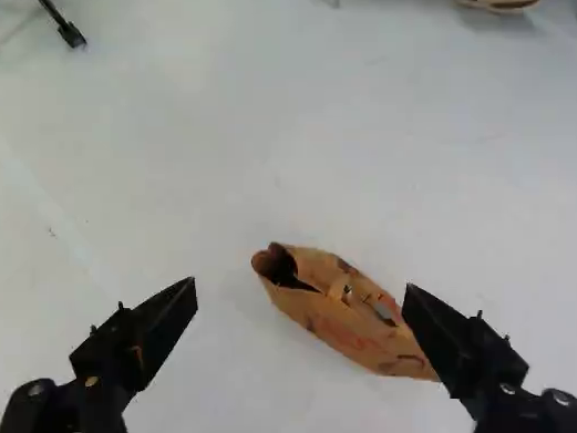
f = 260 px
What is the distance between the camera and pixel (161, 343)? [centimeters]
It's about 13.9 centimeters away.
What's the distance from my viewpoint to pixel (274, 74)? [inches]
36.7 inches or so.
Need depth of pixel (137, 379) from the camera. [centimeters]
It's about 11.9 centimeters away.
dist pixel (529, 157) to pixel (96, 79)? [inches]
It's about 57.9 inches.
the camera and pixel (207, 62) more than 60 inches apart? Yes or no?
No.
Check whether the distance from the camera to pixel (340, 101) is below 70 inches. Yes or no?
Yes.
